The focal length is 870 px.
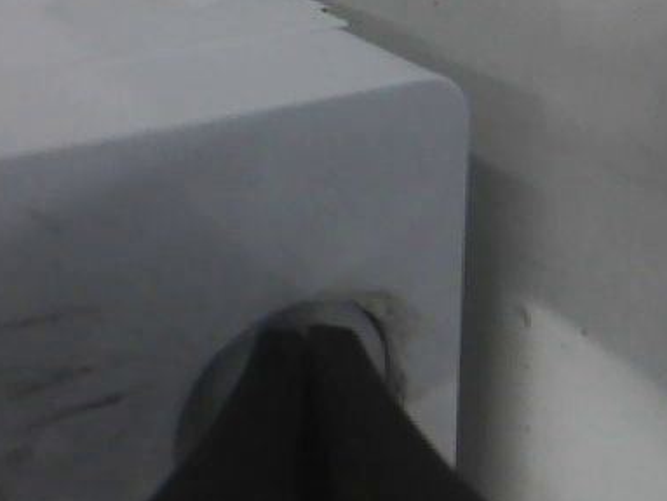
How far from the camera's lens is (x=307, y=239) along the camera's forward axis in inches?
4.42

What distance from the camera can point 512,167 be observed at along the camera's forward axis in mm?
140

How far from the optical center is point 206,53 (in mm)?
123

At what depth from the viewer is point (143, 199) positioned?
0.099 meters

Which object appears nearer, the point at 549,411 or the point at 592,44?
the point at 592,44

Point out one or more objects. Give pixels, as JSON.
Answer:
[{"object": "round button", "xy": [213, 395]}]

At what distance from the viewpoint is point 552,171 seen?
0.132 meters

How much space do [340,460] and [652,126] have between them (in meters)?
0.061

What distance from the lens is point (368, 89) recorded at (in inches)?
4.31

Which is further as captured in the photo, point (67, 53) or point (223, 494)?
point (67, 53)

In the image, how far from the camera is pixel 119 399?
0.107 metres

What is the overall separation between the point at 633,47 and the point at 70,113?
0.072 m

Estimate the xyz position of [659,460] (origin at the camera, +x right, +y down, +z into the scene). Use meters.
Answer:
(0.045, 0.029, 0.128)

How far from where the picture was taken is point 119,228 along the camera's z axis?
3.89 inches

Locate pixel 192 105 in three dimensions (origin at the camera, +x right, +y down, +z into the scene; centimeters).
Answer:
(-1.7, -1.7, 10.3)

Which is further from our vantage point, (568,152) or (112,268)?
(568,152)

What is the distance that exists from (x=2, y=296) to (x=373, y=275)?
49mm

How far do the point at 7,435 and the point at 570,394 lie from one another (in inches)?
3.33
